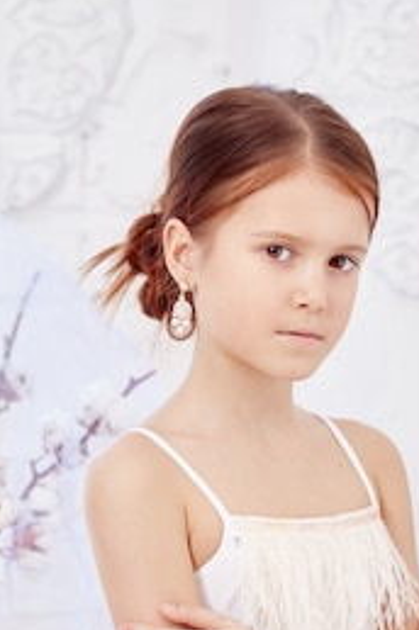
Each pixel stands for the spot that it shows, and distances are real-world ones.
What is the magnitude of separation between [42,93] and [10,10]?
12 centimetres

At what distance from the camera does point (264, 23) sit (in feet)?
8.19

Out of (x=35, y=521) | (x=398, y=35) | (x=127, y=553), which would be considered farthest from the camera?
(x=398, y=35)

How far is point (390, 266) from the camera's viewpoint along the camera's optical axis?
236 cm

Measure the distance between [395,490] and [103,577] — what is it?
318 mm

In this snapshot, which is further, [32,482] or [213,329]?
[32,482]

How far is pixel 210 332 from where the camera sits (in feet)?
5.17

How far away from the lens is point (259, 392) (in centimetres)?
161

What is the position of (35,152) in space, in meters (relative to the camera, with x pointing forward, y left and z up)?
(2.66, 0.24, 0.22)

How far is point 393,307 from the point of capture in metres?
2.37

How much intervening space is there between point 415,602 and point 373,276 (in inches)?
32.1

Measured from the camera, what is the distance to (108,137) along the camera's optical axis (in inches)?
105

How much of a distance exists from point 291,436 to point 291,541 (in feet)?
0.38

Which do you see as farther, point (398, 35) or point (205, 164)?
point (398, 35)

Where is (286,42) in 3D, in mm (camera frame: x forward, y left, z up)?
(2435, -98, 344)

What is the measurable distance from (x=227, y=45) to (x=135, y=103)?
152 mm

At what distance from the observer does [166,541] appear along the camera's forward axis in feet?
4.92

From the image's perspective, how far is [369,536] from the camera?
1.62m

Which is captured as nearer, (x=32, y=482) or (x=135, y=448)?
(x=135, y=448)

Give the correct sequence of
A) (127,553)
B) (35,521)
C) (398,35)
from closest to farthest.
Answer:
(127,553) → (35,521) → (398,35)

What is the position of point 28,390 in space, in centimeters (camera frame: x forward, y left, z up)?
(196, 19, -8)

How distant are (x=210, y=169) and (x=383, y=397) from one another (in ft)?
2.92

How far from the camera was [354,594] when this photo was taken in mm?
1568
